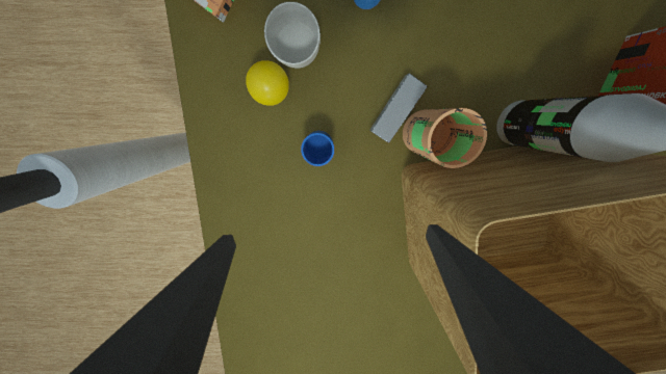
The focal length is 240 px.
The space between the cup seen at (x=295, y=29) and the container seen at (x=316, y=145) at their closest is 3.4 inches.
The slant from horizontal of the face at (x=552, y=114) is 90 deg.
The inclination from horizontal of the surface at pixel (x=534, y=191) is 90 deg.
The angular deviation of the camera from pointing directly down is 17 deg.
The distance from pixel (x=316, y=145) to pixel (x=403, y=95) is 5.8 inches.
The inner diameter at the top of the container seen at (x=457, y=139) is 2.4 inches.
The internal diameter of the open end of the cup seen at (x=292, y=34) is 2.5 inches.
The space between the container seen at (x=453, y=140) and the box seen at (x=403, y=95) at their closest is 0.3 inches.
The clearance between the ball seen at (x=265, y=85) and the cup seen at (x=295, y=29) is 0.2 inches.
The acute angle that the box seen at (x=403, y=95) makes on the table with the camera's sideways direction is 58 deg.
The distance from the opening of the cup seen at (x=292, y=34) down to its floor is 1.9 inches.
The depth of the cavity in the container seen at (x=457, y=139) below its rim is 3.9 inches.
